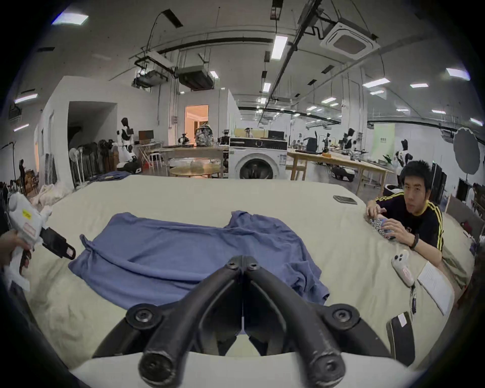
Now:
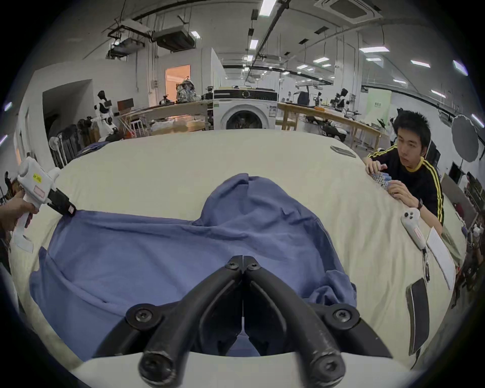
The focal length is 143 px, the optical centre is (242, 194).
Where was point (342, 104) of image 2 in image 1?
[350, 145]
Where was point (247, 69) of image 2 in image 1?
[260, 111]
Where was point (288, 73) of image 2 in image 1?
[298, 114]
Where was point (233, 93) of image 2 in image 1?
[247, 141]
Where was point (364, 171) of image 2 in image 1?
[361, 219]
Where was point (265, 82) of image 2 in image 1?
[277, 124]
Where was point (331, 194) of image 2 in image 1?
[325, 245]
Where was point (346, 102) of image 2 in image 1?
[353, 142]
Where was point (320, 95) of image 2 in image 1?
[329, 135]
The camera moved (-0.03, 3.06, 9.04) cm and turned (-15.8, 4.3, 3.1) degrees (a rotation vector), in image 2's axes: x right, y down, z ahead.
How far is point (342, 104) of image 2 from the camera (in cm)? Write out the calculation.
Same point in image 1: (350, 145)
Lens distortion: too large to triangulate
Depth ≈ 275.0 cm
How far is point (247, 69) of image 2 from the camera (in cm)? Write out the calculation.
Same point in image 1: (260, 111)
Lens distortion: too large to triangulate
Depth ≈ 550.9 cm
